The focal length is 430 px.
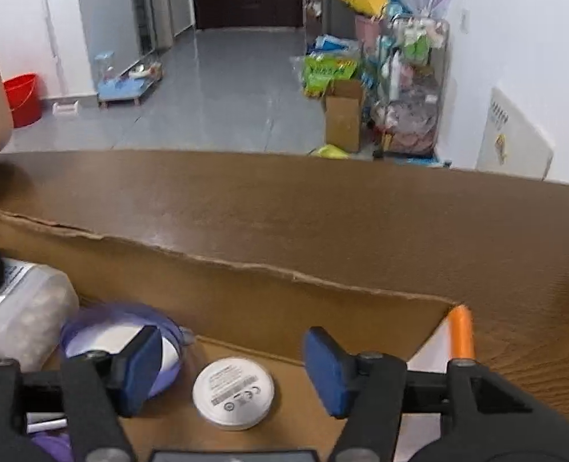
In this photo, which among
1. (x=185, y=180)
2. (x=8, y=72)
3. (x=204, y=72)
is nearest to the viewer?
(x=185, y=180)

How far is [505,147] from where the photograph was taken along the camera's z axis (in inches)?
41.26

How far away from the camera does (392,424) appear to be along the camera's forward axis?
6.8 centimetres

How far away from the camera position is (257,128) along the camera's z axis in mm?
2218

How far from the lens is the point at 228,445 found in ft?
0.61

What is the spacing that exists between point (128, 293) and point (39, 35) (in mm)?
2717

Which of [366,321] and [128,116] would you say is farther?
[128,116]

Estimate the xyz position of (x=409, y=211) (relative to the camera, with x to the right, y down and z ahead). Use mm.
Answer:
(104, -16, 341)

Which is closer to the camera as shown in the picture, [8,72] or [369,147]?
[369,147]

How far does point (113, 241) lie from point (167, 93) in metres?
2.70

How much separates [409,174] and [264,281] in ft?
0.79

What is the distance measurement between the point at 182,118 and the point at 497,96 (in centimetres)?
174.9

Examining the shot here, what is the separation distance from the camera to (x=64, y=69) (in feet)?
7.59

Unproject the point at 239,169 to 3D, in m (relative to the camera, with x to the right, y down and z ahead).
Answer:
(-0.041, -0.056, 0.387)

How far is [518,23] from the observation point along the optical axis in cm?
93.7

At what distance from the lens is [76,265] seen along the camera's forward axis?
8.88 inches

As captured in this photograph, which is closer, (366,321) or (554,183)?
(366,321)

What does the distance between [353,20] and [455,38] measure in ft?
3.63

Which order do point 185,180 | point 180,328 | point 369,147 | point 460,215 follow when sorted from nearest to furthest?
point 180,328 < point 460,215 < point 185,180 < point 369,147

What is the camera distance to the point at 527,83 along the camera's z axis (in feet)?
3.05

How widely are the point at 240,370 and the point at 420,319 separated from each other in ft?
0.31

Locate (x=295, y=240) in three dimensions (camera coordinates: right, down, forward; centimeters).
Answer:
(0.8, 0.7, 31.2)

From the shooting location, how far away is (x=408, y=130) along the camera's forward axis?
1831 mm
